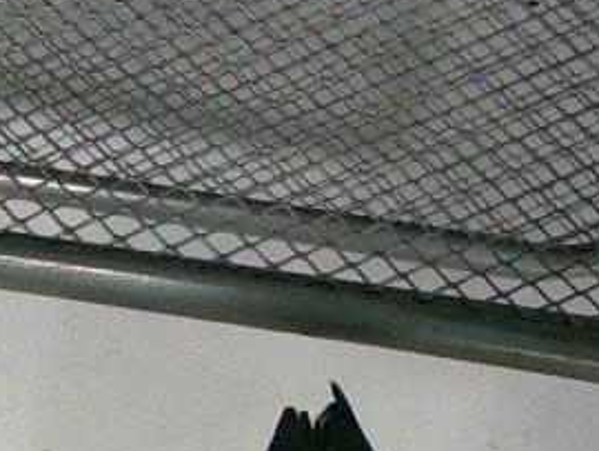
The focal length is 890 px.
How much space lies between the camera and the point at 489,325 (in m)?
0.117

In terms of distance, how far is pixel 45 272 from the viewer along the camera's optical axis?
4.52 inches

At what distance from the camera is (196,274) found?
11.7 centimetres

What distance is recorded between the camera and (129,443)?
7.55 inches

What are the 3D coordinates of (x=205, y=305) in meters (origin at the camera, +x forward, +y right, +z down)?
(0.117, -0.013, 0.011)

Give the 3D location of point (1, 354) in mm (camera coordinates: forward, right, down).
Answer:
(191, -66, 29)

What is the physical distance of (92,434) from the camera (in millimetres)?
191

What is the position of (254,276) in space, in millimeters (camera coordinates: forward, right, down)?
(118, -6, 7)

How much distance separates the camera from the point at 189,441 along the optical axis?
193 mm

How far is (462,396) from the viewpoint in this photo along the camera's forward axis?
196 millimetres

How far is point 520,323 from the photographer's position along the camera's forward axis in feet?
0.389

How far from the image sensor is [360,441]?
9.4cm
